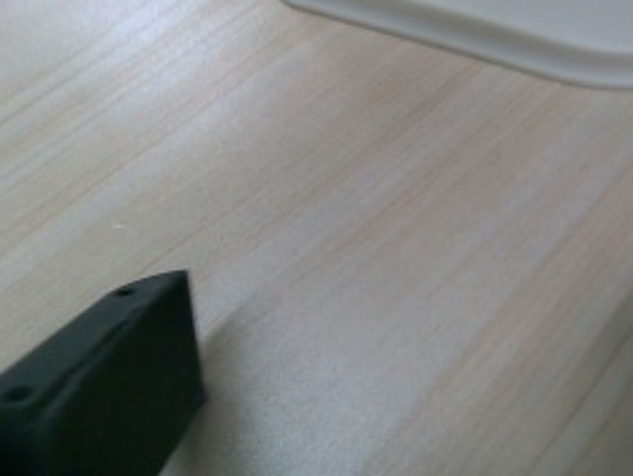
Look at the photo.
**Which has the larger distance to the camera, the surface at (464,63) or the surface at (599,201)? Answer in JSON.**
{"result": "surface at (464,63)"}

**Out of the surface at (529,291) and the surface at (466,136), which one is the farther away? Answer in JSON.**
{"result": "surface at (466,136)"}

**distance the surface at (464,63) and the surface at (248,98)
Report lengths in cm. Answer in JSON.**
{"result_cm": 5.4}

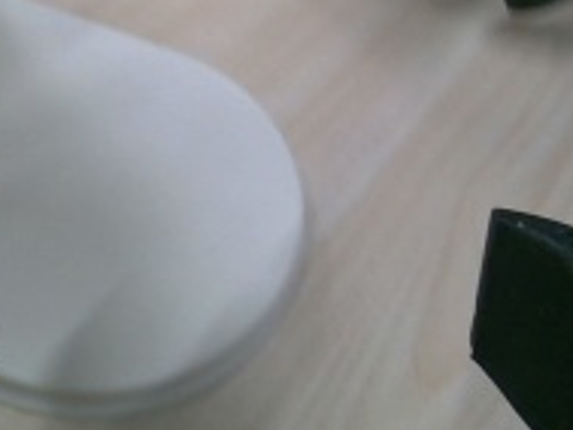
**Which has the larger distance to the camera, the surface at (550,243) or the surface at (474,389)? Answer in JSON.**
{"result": "surface at (474,389)"}

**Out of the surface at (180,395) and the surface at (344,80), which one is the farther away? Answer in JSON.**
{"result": "surface at (344,80)"}

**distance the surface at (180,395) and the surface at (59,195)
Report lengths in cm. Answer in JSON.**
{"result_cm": 5.3}

